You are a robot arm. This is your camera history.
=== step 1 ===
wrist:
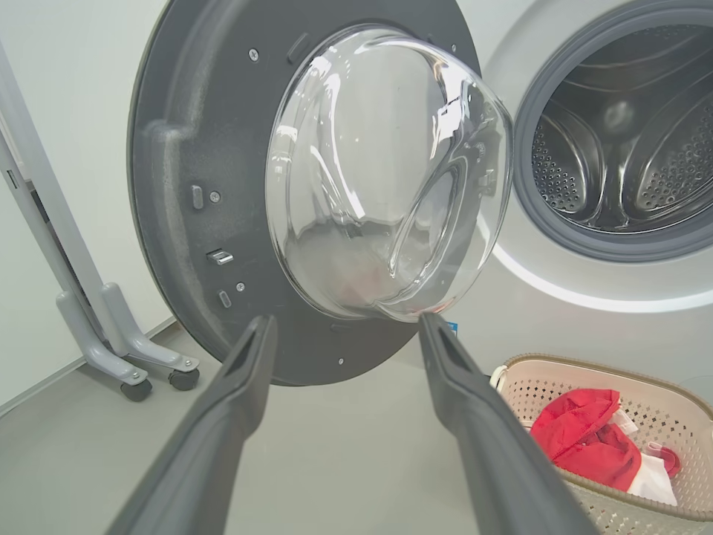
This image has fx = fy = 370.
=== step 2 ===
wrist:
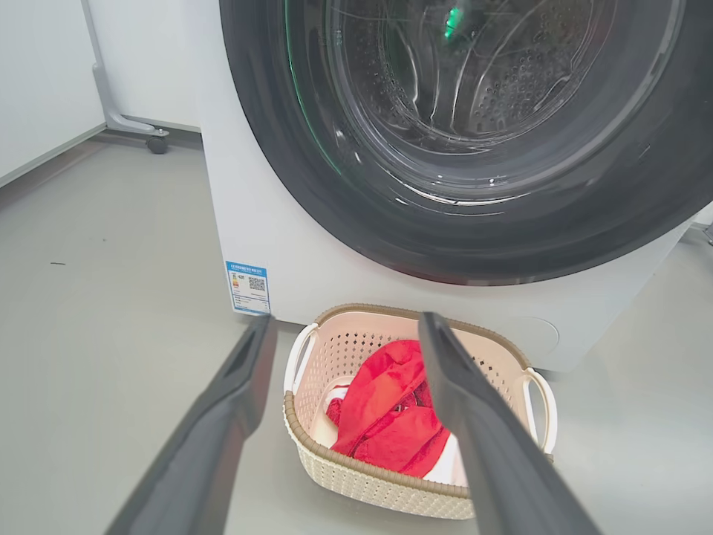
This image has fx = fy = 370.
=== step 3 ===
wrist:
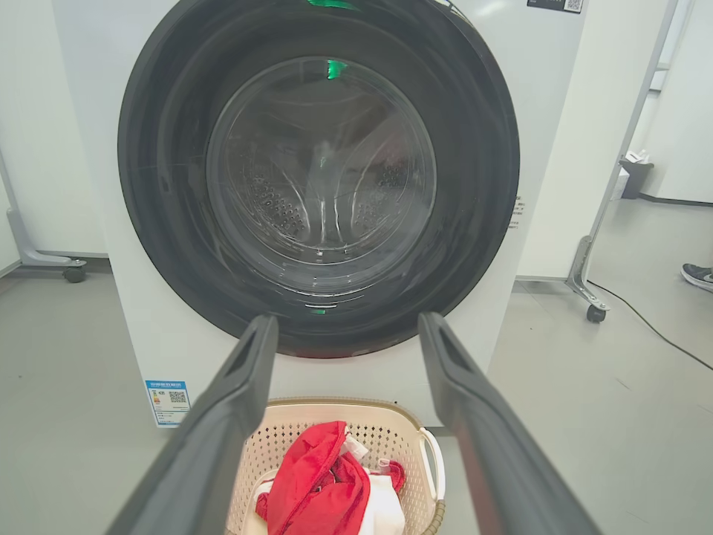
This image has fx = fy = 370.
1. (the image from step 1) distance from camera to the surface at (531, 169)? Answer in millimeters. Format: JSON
{"value_mm": 480}
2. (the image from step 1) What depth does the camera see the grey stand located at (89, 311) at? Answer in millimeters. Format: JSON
{"value_mm": 654}
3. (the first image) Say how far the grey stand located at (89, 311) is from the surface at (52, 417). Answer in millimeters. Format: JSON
{"value_mm": 199}
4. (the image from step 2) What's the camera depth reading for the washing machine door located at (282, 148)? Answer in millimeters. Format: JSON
{"value_mm": 331}
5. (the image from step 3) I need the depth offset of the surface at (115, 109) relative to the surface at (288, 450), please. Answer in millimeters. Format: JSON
{"value_mm": -137}
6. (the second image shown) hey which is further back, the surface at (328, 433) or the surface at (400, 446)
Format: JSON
{"value": "surface at (328, 433)"}
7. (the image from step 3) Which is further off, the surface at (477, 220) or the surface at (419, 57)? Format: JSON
{"value": "surface at (477, 220)"}
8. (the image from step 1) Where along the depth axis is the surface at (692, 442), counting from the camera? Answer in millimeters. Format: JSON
{"value_mm": 434}
